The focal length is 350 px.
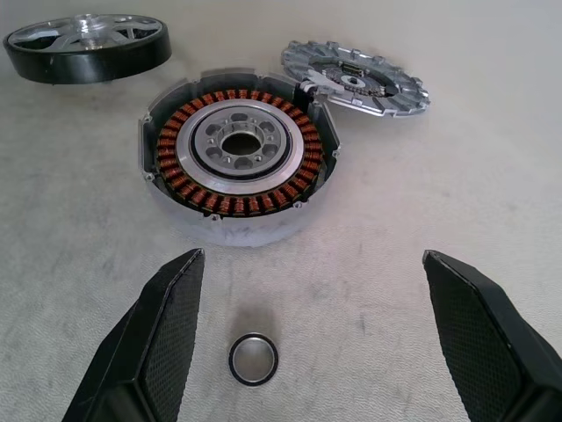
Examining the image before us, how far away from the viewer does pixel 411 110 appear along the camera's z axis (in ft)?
0.65

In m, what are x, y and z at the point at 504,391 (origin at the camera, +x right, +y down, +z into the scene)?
(0.043, 0.034, 0.064)

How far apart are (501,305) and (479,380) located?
0.02m

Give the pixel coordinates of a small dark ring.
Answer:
(252,359)

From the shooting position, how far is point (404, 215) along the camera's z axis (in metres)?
0.17

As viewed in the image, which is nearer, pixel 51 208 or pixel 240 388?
pixel 240 388

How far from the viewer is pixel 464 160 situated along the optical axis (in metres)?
0.19

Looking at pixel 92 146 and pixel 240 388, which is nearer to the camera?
pixel 240 388

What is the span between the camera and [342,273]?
5.82 inches

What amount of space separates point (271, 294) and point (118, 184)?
0.09 m

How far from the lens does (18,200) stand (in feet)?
0.51

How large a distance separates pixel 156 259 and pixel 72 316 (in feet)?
0.12

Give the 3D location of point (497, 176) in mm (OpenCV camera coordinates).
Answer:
(122, -19, 188)

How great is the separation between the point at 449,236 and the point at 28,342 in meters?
0.18

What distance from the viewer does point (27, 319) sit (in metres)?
0.13

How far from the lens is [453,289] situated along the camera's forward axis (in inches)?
3.35

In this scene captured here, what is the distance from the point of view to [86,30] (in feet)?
0.67

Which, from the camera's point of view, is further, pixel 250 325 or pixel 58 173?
pixel 58 173
